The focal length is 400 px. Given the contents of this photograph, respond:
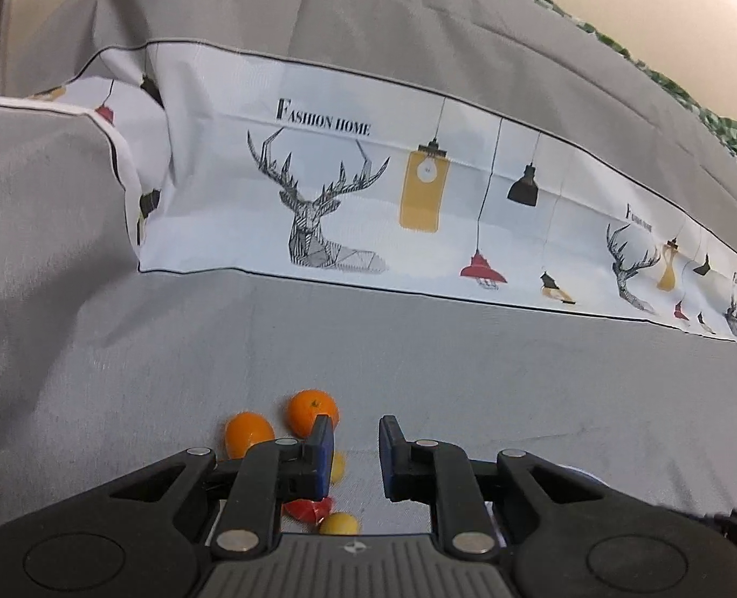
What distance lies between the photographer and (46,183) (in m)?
0.198

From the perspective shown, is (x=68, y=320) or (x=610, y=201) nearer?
(x=68, y=320)

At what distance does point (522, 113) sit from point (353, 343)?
43.3 cm

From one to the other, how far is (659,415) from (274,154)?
61.9 cm

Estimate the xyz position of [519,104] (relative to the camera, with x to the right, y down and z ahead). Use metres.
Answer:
(0.227, -0.296, 0.522)

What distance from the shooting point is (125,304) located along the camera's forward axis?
0.318 m

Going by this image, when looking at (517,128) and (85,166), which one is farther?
(517,128)

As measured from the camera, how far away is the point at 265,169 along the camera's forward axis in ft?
1.549

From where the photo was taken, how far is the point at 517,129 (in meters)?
0.539

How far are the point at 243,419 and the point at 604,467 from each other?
35.3 centimetres

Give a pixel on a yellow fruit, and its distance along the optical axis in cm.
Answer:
[339,523], 22.0 cm

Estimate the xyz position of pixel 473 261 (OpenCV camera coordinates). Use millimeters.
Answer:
(154, -57, 575)

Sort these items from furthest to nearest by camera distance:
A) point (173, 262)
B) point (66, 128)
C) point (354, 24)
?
point (354, 24) > point (173, 262) > point (66, 128)

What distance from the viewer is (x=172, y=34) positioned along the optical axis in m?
0.363

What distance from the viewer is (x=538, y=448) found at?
341mm

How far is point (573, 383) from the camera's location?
1.418 feet

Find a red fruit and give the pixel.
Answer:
[311, 508]

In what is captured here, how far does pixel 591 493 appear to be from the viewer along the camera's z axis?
2.75 inches

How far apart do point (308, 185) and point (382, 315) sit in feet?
0.665
